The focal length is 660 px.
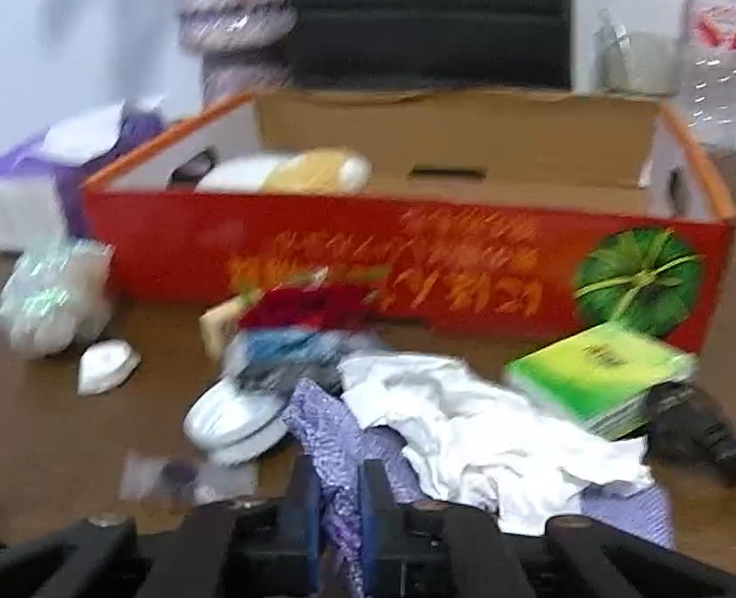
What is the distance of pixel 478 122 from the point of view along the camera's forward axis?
0.481m

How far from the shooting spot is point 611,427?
23.0 cm

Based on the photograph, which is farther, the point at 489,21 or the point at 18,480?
the point at 489,21

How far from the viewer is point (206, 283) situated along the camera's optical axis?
0.340m

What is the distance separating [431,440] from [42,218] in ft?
1.120

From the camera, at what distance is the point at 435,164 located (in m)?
0.507

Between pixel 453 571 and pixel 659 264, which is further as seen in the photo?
pixel 659 264

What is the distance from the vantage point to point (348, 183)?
369 mm

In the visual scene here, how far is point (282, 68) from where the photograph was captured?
0.657m

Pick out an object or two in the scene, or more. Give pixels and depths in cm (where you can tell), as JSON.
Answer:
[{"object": "purple cloth", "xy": [336, 433]}, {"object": "crumpled white cloth", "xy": [477, 433], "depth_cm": 20.8}, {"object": "black cable", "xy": [724, 433]}, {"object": "green packet", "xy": [601, 371], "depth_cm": 24.9}]

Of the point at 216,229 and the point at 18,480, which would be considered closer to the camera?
the point at 18,480

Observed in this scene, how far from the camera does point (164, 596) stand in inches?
2.62

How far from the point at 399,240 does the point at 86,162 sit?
9.51 inches

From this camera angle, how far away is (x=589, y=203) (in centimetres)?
44.8

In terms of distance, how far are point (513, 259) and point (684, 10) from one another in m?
0.440

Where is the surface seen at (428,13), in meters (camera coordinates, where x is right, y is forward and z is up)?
(0.055, 0.541, 0.252)

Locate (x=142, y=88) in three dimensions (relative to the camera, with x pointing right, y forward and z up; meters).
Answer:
(-0.302, 0.822, 0.287)

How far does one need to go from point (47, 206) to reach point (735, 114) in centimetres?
59.2
